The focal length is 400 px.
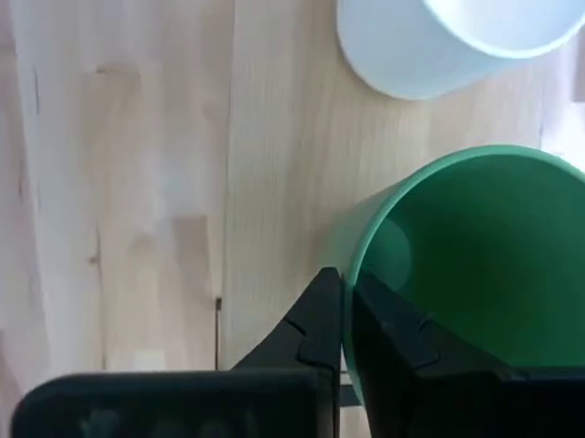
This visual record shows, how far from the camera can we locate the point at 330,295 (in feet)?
0.284

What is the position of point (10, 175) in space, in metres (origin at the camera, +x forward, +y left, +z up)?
(0.326, 0.223, 0.034)

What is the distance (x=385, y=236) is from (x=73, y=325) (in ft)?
0.944

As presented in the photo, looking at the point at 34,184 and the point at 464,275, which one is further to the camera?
the point at 34,184

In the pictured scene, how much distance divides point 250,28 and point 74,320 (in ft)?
0.907

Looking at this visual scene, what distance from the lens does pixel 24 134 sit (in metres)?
0.326

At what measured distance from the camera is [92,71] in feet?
1.089

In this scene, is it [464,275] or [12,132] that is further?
[12,132]

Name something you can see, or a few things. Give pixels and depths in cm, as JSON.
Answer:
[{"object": "green cup", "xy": [500, 257], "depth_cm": 13.6}]

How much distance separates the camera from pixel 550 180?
0.329 feet

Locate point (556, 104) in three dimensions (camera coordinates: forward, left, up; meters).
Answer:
(0.418, -0.291, 0.127)

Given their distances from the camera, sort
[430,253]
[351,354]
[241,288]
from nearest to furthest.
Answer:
[351,354] < [430,253] < [241,288]

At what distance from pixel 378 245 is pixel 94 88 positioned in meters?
0.280

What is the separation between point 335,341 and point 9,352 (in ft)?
1.195

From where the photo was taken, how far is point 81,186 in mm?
336

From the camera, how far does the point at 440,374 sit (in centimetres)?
5.6

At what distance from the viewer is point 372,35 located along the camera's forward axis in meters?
0.178

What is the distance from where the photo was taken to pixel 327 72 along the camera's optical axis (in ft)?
0.713
